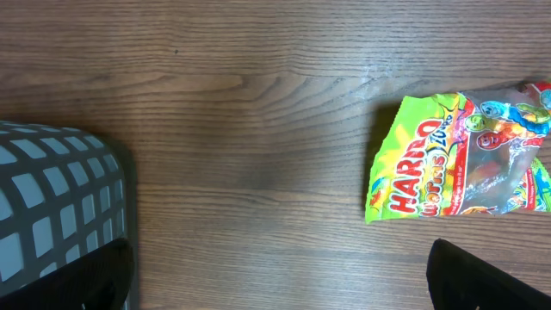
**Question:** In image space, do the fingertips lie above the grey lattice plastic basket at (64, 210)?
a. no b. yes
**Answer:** a

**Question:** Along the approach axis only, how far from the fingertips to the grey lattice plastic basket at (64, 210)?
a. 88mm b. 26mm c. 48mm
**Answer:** a

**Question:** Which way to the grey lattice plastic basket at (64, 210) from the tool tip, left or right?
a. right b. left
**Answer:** b

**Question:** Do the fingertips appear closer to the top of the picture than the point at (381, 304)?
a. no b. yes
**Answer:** b

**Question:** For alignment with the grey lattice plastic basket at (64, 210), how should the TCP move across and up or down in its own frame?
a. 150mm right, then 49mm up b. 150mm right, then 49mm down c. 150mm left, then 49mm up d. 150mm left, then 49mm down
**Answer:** d

